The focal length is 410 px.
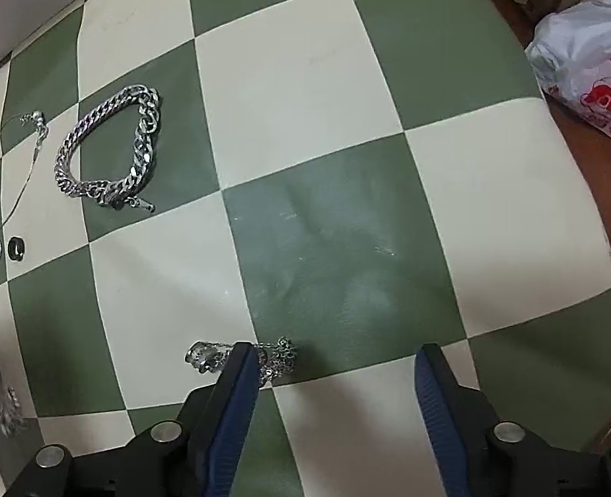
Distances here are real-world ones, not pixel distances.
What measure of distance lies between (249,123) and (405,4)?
85 millimetres

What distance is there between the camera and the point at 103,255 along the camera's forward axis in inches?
6.84

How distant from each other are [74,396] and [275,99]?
0.172 m

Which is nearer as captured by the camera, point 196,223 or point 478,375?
point 478,375

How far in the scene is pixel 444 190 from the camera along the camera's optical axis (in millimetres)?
141

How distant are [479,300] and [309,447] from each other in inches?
3.34

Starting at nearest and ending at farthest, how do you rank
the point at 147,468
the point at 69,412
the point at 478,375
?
the point at 147,468
the point at 478,375
the point at 69,412

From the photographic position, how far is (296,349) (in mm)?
149

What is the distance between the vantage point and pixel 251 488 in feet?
0.490

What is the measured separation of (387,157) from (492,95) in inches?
1.96

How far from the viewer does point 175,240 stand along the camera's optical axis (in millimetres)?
164

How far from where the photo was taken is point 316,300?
14.9 centimetres

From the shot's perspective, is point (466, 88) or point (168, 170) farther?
point (168, 170)

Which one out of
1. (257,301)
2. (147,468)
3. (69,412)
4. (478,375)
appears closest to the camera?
(147,468)

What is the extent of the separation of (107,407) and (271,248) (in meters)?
0.113

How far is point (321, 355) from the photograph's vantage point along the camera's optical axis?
14.7 centimetres

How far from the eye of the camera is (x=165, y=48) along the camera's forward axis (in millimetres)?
176

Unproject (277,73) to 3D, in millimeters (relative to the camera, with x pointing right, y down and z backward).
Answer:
(-13, -73, -160)

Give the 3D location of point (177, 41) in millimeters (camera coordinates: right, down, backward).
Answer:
(-64, -100, -174)

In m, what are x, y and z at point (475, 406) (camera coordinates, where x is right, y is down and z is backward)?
(0.040, 0.037, -0.085)

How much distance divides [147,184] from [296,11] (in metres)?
0.101

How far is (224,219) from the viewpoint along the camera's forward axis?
160 mm

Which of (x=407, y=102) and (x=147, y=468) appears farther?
(x=407, y=102)
